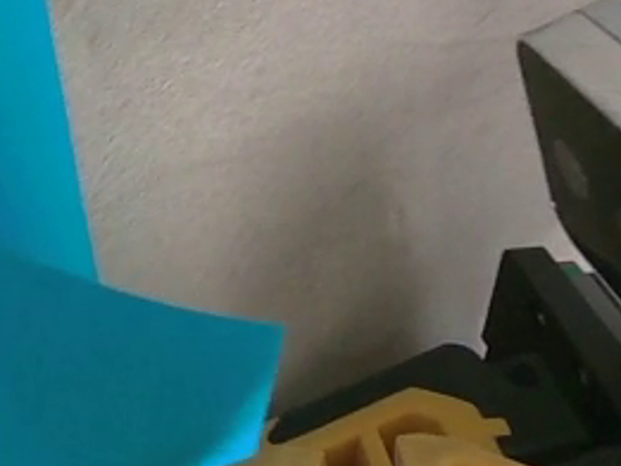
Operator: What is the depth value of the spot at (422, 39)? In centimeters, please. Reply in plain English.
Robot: Seen from the camera, the spot at (422, 39) lies at a depth of 16.4 cm.
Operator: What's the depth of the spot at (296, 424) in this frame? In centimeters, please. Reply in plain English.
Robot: From where the picture was taken, the spot at (296, 424) is about 15.9 cm away.
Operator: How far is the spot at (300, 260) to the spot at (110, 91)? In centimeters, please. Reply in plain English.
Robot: Straight-line distance, the spot at (300, 260) to the spot at (110, 91): 5.4 cm.
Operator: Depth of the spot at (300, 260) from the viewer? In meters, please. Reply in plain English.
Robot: Relative to the camera, the spot at (300, 260) sits at a depth of 0.161 m.
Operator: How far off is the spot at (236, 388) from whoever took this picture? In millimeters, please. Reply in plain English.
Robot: The z-distance from the camera to the spot at (236, 388) is 86 mm.
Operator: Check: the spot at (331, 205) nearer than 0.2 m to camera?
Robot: Yes.
